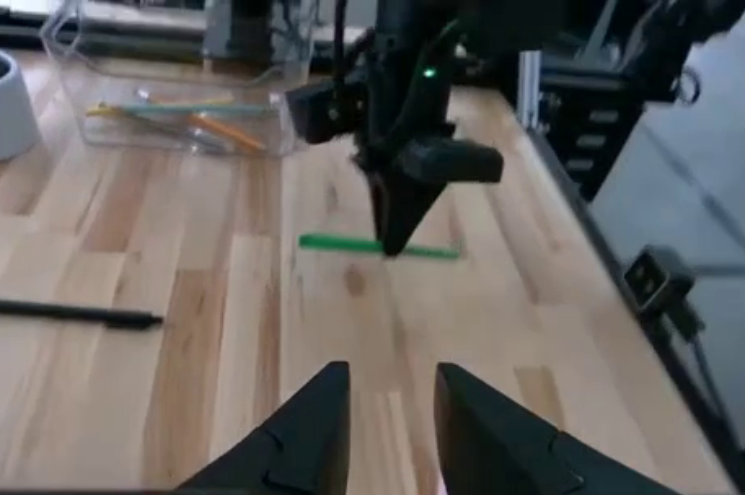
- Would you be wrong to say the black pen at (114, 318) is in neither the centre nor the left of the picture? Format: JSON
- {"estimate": "yes"}
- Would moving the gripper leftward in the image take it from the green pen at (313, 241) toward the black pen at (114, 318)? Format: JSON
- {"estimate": "yes"}
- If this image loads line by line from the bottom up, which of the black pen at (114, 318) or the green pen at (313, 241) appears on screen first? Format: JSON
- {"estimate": "the black pen"}
